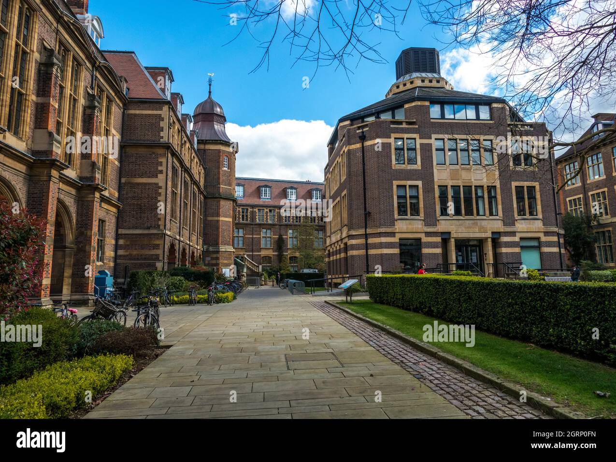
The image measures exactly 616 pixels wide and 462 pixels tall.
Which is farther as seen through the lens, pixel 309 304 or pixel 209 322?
pixel 309 304

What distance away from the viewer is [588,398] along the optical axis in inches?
154

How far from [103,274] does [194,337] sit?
1294 cm

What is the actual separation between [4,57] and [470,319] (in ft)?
54.1

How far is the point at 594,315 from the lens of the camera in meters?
5.59

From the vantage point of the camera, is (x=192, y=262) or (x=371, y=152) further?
(x=192, y=262)

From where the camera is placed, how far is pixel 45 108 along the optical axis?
1301 cm

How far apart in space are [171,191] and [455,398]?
24.8 metres

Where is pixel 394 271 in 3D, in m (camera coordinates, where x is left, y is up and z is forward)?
(-6.19, -2.87, 24.80)

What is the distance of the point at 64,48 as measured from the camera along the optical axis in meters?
15.4

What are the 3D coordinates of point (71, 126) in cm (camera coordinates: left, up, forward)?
(1107, 490, 1623)

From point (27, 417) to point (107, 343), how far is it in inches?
121

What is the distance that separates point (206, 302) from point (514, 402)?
1635cm

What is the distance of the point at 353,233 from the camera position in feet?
91.0

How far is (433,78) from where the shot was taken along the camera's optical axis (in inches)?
1526

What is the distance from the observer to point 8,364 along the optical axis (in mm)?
4232

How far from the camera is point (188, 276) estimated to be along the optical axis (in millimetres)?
23303

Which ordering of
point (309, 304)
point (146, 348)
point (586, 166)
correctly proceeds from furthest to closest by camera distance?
point (586, 166) > point (309, 304) > point (146, 348)

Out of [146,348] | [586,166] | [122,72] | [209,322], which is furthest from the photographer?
[586,166]

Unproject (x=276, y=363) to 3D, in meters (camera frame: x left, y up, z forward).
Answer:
(0.54, -2.27, 5.95)

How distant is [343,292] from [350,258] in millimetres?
4006

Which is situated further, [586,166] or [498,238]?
[586,166]

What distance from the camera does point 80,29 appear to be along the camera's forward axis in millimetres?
15877
